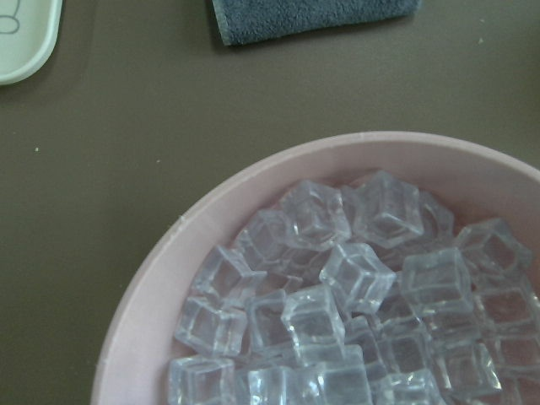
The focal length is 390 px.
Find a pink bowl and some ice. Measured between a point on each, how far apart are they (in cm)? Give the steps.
Pink bowl: pixel (483, 183), depth: about 14.5 cm
Ice: pixel (211, 329), depth: about 17.5 cm
Offset in the image plane: about 12.3 cm
Depth offset = 17.5 - 14.5 = 3.0 cm
Straight-line distance = sqrt(offset in the image plane^2 + depth offset^2) = sqrt(12.3^2 + 3.0^2) = 12.7 cm
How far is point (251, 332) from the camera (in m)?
0.174
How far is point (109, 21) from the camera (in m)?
0.246
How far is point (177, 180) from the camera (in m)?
0.236
